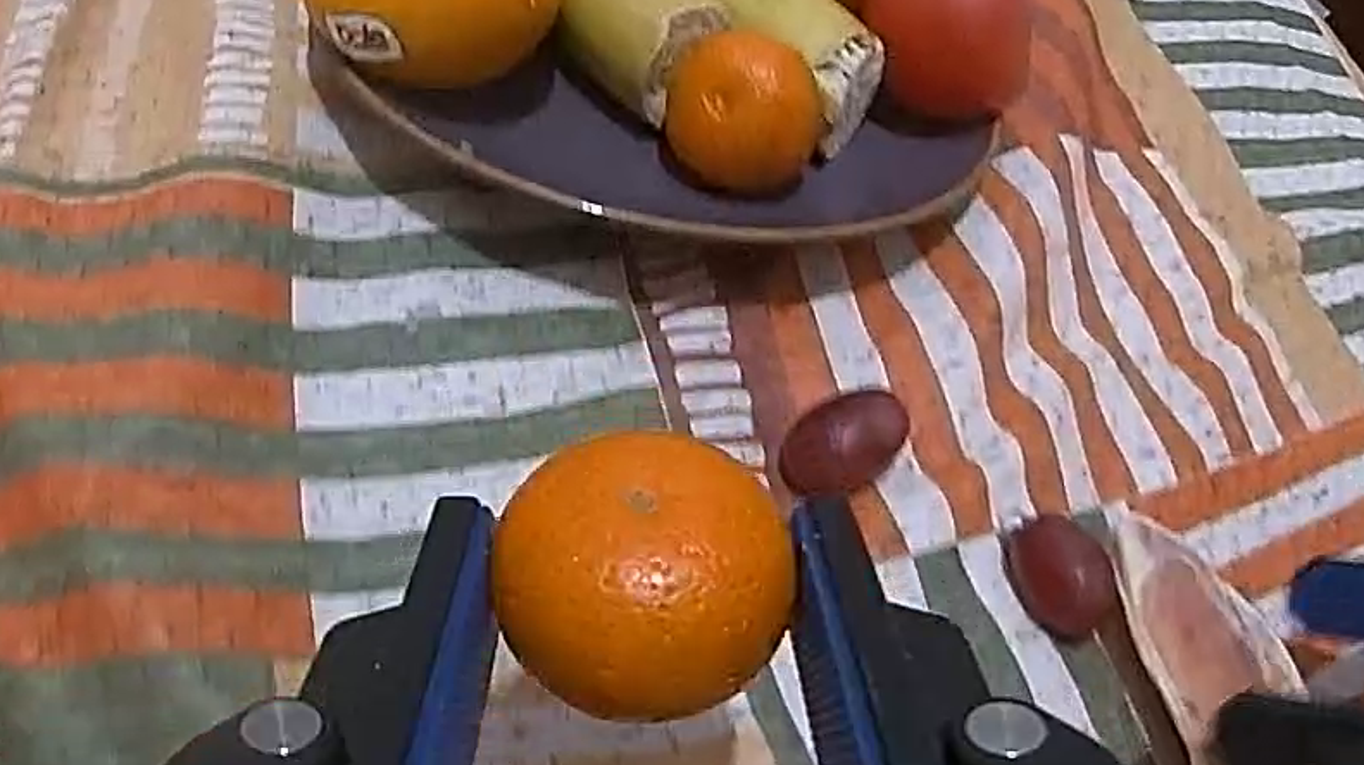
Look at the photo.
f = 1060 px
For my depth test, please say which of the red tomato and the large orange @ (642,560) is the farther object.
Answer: The red tomato
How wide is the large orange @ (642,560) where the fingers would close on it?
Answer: Approximately 32 mm
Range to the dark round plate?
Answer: Approximately 257 mm
